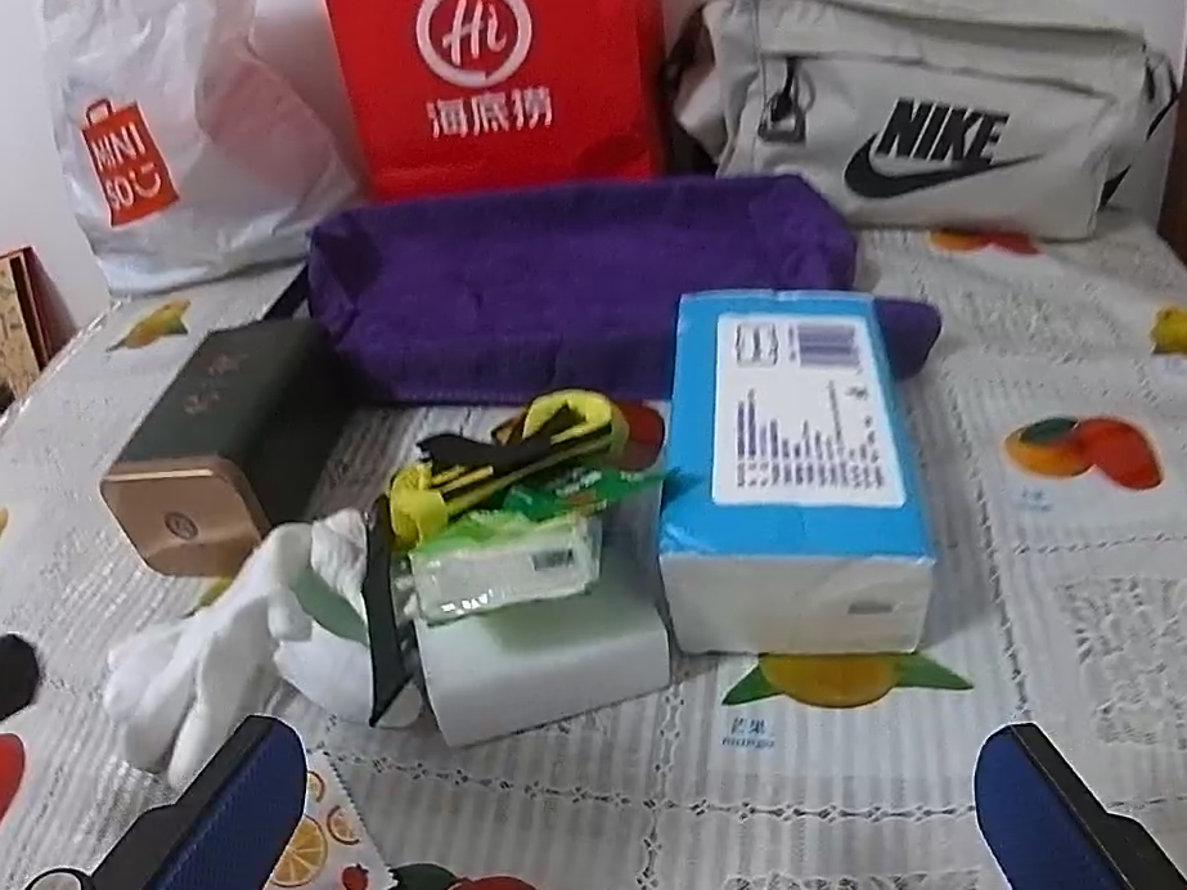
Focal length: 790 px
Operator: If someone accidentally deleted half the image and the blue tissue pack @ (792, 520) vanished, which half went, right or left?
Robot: right
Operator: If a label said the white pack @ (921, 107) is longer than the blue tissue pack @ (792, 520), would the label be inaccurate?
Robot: no
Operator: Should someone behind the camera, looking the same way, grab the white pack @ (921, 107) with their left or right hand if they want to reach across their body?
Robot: left
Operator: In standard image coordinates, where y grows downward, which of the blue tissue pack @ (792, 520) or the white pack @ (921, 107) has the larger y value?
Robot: the blue tissue pack
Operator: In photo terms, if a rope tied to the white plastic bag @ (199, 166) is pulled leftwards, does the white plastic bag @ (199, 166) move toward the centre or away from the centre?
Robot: away from the centre
